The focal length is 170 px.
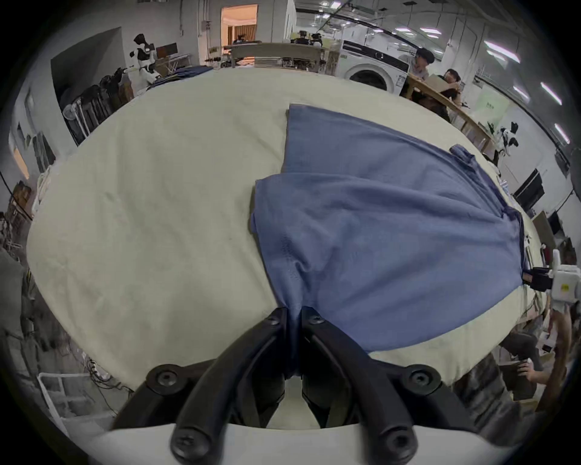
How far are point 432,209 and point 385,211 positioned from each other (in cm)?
8.7

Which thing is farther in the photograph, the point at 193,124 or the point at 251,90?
the point at 251,90

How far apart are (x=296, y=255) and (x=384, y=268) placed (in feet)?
0.324

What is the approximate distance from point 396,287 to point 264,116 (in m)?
0.300

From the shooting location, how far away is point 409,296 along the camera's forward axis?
16.6 centimetres

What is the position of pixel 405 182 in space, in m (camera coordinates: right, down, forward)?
(0.170, -0.075, 0.213)

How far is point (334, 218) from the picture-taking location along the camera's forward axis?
178 millimetres

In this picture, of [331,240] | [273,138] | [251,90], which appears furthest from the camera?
[251,90]

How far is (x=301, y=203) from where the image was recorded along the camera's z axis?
177 mm

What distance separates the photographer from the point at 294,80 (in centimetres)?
36.6

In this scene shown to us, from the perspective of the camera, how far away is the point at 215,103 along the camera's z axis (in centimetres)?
25.9

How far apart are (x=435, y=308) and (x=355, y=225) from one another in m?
0.167

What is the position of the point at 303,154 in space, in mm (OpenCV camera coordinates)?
(16, -102, 210)

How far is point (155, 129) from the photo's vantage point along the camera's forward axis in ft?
0.680

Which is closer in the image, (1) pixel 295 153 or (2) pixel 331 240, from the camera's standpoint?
(2) pixel 331 240

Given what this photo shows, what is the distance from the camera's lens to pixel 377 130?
0.791ft

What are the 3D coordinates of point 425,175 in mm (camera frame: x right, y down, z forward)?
(229, -98, 224)

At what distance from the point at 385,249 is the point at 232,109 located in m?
0.322

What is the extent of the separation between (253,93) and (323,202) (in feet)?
1.031

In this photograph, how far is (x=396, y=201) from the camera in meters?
0.189

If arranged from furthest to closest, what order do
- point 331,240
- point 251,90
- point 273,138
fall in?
point 251,90 > point 273,138 > point 331,240

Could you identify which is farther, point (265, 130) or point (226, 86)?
point (226, 86)

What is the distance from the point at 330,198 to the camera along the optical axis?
183 millimetres
